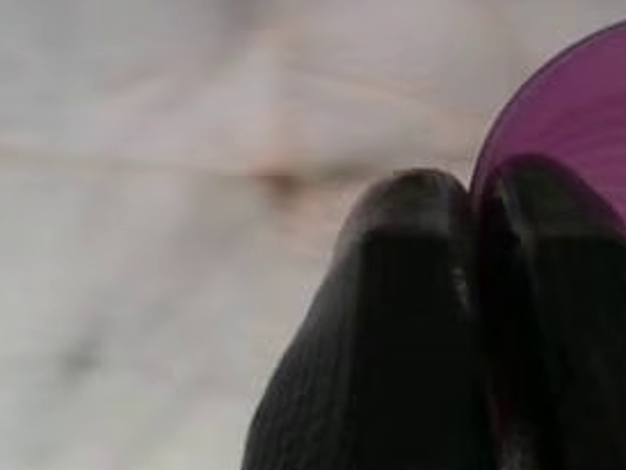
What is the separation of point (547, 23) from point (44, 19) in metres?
0.47

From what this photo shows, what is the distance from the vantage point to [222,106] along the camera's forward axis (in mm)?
830

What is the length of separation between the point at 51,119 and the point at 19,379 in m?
0.23

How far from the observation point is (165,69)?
847 millimetres

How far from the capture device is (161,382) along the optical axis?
2.657 feet

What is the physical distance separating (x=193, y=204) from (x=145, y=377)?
151 millimetres

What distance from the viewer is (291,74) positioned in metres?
0.82

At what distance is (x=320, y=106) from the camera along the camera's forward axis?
0.81m

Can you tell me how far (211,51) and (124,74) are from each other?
0.274ft

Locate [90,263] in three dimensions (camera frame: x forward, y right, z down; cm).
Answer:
(84.0, -19.3, 2.3)

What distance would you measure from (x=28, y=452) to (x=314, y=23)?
44.3 centimetres

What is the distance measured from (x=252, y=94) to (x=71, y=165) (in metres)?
0.18

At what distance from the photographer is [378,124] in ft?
2.61

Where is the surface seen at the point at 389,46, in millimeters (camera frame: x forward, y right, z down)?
(803, 68, -166)

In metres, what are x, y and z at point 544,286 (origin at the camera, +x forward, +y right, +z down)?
(0.068, 0.017, 0.004)

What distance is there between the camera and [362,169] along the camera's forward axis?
79.3 cm

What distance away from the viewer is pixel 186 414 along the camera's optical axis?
0.80 m

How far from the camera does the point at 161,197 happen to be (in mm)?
832
